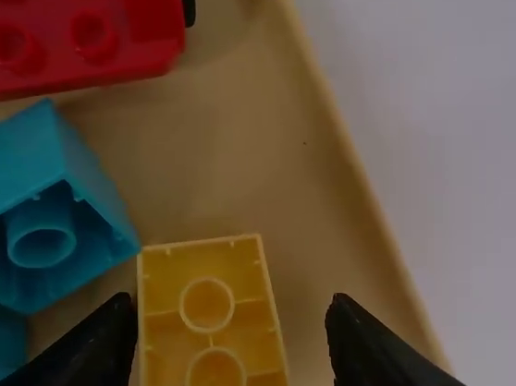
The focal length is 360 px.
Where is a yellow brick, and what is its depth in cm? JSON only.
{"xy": [208, 301], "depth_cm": 8.8}
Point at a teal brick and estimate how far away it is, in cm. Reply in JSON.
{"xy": [4, 174], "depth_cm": 7.2}
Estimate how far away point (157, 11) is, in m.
0.076
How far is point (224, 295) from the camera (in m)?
0.086
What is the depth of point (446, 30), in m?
0.112
